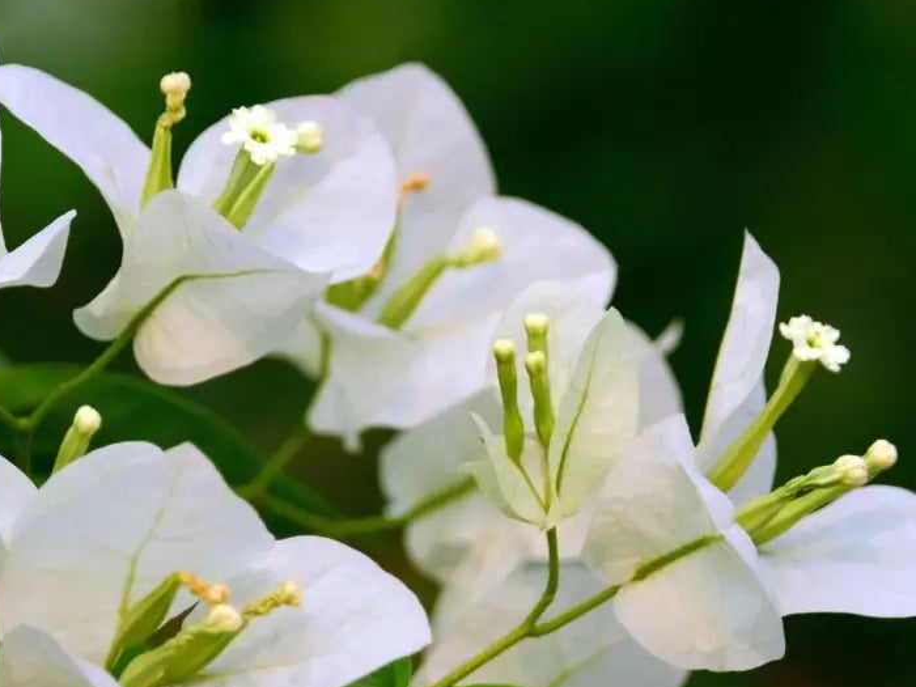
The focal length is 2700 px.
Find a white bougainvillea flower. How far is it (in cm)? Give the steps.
Location: (225, 639)
Edge pixels: (1, 584), (414, 651)
Apparent size = √((414 − 1)² + (651 − 584)²) = 418 px
True size ≈ 3.7 cm
Distance from the camera = focal length × true size ÷ apparent size = 2700 × 3.7 ÷ 418 = 23.9 cm
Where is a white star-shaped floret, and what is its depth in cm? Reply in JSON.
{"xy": [261, 134], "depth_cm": 26.6}
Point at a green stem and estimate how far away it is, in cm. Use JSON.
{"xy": [501, 643], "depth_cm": 26.1}
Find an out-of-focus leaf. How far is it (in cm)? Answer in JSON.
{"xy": [143, 420], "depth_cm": 28.6}
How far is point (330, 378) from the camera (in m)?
0.302
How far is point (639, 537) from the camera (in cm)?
25.5
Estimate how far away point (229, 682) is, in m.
0.246
